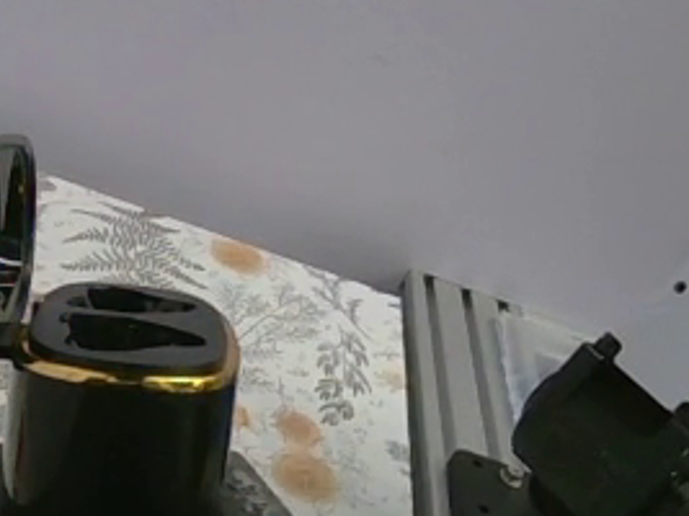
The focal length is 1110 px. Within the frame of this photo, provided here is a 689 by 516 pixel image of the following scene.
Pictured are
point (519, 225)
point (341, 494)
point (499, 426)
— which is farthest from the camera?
point (519, 225)

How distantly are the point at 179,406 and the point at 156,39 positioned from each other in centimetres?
70.2

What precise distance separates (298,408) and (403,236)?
0.743 feet

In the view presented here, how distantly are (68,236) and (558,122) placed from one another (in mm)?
346

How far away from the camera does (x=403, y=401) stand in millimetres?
718

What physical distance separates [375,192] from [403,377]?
6.30 inches

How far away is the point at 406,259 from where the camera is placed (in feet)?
2.832

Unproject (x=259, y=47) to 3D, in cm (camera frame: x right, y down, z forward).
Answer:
(-6.2, -14.4, 77.9)

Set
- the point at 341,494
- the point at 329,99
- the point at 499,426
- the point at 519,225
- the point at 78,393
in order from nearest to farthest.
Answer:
the point at 78,393 → the point at 341,494 → the point at 499,426 → the point at 329,99 → the point at 519,225

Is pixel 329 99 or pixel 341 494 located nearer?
pixel 341 494

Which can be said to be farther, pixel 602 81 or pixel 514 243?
pixel 514 243

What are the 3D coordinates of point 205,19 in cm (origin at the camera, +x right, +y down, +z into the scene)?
(-9.8, -16.3, 76.8)

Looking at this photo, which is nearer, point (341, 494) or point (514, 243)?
point (341, 494)

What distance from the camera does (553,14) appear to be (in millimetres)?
777

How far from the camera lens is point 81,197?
0.771 meters

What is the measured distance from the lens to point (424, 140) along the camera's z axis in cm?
81.8

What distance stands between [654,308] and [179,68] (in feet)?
1.292

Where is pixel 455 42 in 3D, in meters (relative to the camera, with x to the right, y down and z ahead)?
(0.069, -0.143, 0.784)

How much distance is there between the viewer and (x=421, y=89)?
0.799 metres

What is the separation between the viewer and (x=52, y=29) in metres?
0.766

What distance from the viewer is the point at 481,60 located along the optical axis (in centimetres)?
79.0

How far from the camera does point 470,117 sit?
0.811 m
